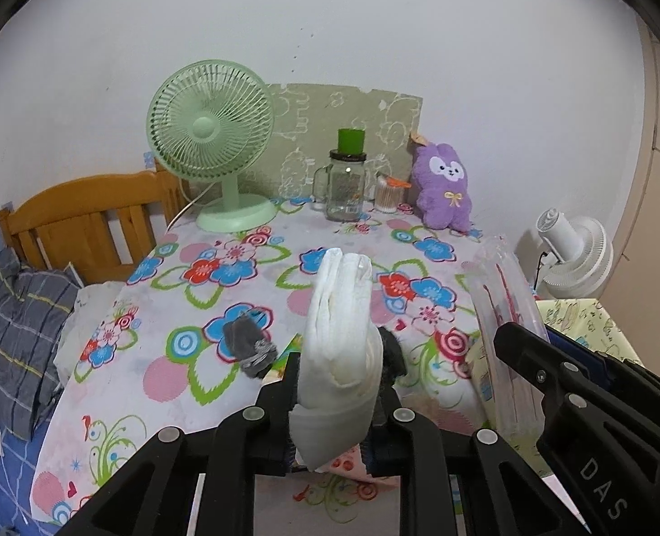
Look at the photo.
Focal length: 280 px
Question: depth of the surface at [93, 255]
Answer: 650 mm

Question: Along the viewing direction, how far away is the surface at [229, 276]?
Answer: 394 mm

Question: The surface at [186, 110]: more than 600 mm from the lens or not? Write 1 for yes and 0 for no.
Answer: 0

Question: Along the viewing direction, how far away is the surface at [436, 86]?
Answer: 531 mm

Question: Determine whether the surface at [227, 412] is positioned at a distance of less than 100 mm from the camera. Write 1 for yes and 0 for no.
Answer: 0

Question: Depth to the surface at [396, 412], please.
Answer: 76 mm

Question: What is the depth value of the surface at [391, 100]?
Answer: 555 mm

